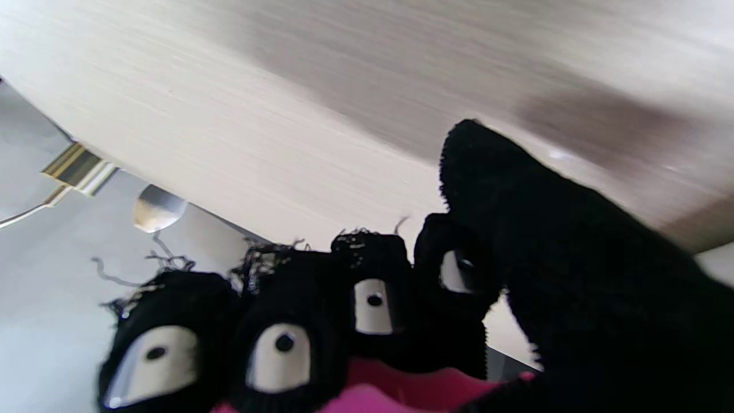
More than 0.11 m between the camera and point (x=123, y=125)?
Yes.
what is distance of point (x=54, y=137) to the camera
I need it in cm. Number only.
41.6
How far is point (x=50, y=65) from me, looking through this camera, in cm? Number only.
21.9
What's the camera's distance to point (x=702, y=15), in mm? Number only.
58
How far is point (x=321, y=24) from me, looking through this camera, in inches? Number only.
3.8
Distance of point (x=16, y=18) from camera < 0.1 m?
No.
